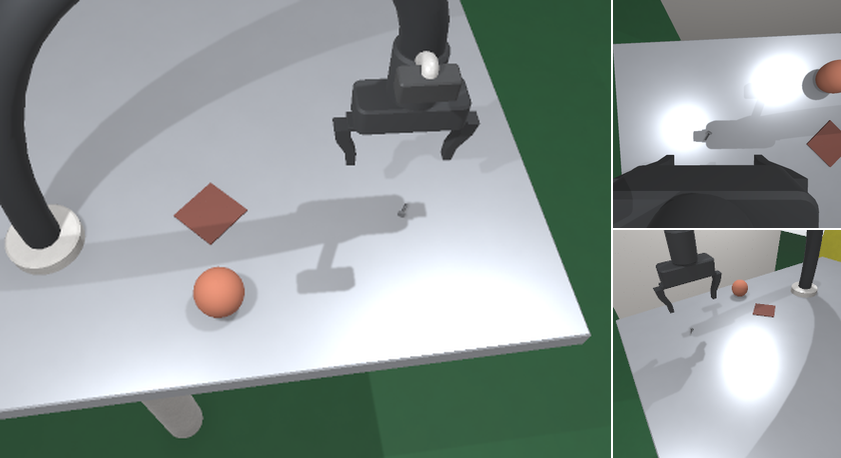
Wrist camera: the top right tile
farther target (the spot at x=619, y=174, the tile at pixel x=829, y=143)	The spot at x=619, y=174.
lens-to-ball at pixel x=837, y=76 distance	21.7 cm.
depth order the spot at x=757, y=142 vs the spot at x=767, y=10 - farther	The spot at x=767, y=10.
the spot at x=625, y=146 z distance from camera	24.2 cm.
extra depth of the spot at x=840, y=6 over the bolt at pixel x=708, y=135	40.0 cm.
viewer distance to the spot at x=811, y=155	26.9 cm.
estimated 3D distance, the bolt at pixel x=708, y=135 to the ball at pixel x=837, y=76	23.4 cm.
